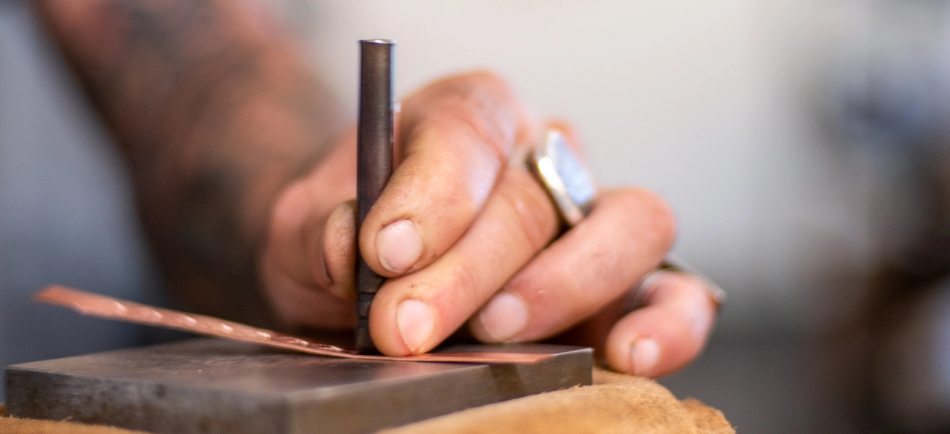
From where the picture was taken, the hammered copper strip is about 12 inches away.
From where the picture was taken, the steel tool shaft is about 11 inches away.
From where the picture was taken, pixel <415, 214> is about 11 inches away.
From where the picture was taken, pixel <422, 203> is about 12 inches away.
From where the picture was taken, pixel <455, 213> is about 12 inches away.
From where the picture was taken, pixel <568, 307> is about 14 inches away.
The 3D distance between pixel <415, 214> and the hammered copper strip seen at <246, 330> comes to 2 inches.
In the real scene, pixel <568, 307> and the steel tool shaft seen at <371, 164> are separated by 4 inches, point to point.
